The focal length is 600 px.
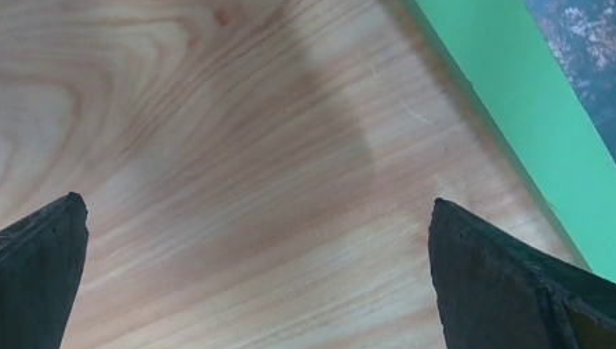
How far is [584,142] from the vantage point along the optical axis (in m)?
0.165

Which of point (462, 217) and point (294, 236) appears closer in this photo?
point (462, 217)

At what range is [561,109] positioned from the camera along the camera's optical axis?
15.9 cm

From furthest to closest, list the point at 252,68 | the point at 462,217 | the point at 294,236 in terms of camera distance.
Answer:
the point at 294,236 → the point at 252,68 → the point at 462,217

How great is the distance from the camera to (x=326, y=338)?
8.05 inches

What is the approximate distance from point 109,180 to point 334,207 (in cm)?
6.6

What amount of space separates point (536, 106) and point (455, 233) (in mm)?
48

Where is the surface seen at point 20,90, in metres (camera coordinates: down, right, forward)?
(-0.022, -0.076, 0.150)

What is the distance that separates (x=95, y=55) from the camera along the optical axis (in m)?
0.149

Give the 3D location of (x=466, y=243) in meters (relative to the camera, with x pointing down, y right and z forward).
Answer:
(0.014, 0.032, 0.127)

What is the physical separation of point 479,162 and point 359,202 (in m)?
0.037

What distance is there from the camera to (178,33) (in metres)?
0.149

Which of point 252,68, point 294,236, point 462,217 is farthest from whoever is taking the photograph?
point 294,236

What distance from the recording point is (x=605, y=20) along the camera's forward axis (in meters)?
0.154

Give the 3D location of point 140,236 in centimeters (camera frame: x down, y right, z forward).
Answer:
(1.8, -5.0, 17.6)

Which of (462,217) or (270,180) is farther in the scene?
(270,180)

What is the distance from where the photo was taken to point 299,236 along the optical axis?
184mm

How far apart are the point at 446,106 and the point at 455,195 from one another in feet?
0.097

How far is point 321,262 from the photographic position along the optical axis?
0.621ft

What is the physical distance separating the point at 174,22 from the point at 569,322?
11.0 cm

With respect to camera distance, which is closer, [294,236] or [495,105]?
[495,105]

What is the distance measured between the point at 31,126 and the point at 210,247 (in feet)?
0.206

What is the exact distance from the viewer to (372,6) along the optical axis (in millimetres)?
154
